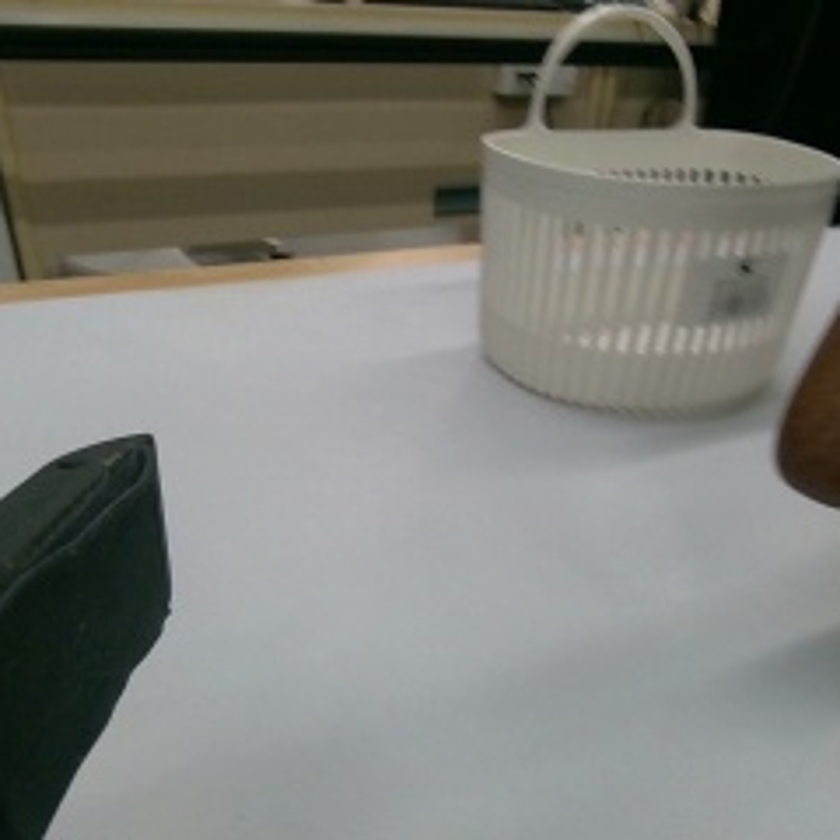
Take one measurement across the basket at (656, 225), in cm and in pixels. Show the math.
Actual size ~ 14.3 cm
Opposite edges: (483, 161), (802, 278)
Size in the image = sqrt((802 - 483)**2 + (278 - 161)**2) = 340 px
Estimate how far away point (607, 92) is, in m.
1.551
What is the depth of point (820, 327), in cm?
43.5
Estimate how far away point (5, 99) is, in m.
1.206
